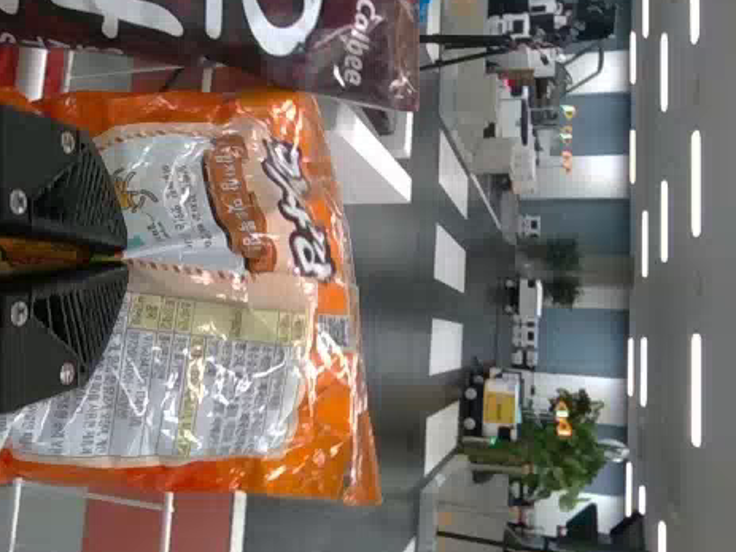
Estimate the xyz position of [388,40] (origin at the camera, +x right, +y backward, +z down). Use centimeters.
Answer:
(0.8, -24.9, -9.5)

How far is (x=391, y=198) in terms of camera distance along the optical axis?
7.647 ft

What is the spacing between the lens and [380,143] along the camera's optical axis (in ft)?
6.52

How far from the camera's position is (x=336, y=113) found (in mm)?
1628

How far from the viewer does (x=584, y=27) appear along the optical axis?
2025 mm

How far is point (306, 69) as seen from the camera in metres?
0.24

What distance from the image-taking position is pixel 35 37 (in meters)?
0.21

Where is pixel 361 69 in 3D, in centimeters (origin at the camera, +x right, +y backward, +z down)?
(-0.3, -24.6, -8.2)

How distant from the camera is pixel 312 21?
0.23 metres

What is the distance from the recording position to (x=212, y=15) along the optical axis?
0.21 m

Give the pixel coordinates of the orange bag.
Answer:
(251, 401)
